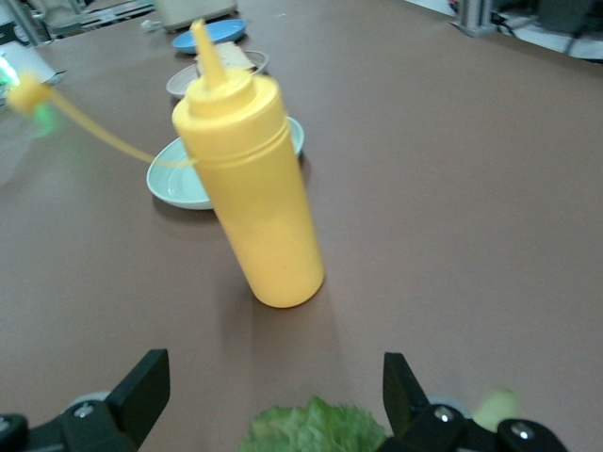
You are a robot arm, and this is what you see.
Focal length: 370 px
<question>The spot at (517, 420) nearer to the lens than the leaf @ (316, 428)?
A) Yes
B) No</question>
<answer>A)</answer>
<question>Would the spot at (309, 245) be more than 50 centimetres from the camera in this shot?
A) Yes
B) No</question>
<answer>B)</answer>
